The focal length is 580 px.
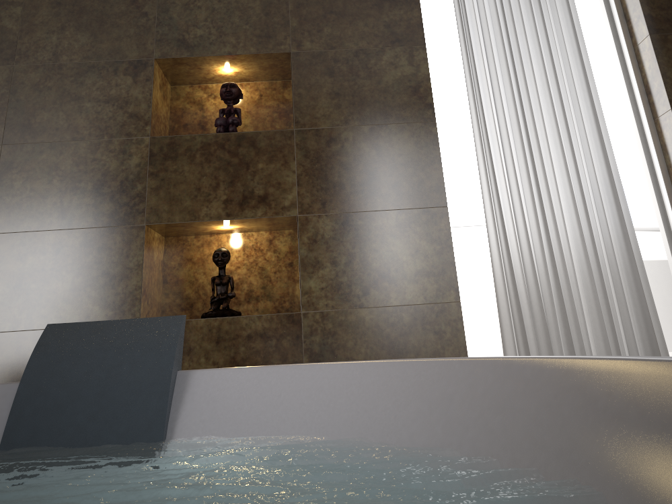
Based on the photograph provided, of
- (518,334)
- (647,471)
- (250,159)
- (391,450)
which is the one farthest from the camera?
(250,159)

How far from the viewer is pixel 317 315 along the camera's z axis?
2.24 meters

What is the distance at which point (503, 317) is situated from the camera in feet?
7.17

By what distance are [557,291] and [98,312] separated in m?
1.67

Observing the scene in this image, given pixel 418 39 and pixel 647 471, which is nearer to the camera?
pixel 647 471

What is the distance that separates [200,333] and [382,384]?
4.01 ft

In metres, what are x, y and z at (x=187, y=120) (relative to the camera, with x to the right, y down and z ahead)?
(-0.69, -0.60, 2.63)

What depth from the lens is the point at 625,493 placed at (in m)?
0.64

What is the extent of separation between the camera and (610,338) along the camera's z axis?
7.20ft

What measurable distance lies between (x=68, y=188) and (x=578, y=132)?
6.75ft

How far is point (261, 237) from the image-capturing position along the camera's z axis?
8.40 ft

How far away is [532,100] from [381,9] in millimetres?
765

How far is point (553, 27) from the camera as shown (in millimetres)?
2409

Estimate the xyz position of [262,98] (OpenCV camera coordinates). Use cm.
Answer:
(-35, -71, 265)

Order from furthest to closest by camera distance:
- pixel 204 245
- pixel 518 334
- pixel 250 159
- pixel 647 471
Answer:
1. pixel 204 245
2. pixel 250 159
3. pixel 518 334
4. pixel 647 471

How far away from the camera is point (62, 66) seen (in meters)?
2.36

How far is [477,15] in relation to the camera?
2409mm

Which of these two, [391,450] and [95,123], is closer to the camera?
[391,450]

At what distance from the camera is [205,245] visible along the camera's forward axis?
2.55 meters

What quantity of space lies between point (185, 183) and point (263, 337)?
658 mm

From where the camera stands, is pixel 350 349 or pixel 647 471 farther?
pixel 350 349

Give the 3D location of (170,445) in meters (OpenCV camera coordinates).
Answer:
(-0.30, 0.35, 1.18)

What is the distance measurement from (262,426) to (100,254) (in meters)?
1.30
